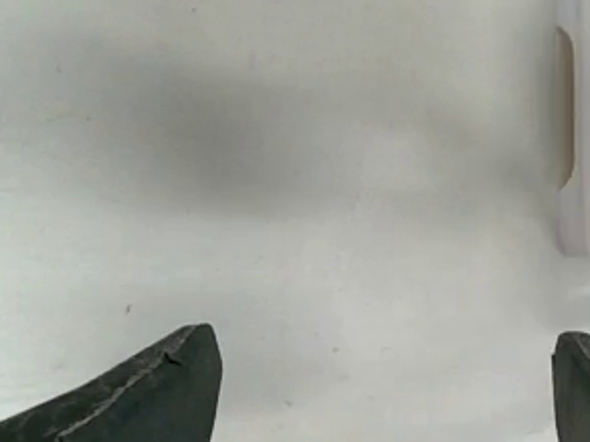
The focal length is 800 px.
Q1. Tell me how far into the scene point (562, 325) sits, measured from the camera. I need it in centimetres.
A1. Roughly 55 cm.

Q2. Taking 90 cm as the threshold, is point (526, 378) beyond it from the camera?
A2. No.

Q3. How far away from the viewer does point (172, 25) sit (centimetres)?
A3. Roughly 32 cm.

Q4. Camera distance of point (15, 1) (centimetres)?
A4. Roughly 28 cm.

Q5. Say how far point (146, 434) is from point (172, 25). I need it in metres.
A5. Roughly 0.23 m.

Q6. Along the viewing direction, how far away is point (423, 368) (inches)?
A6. Roughly 17 in.

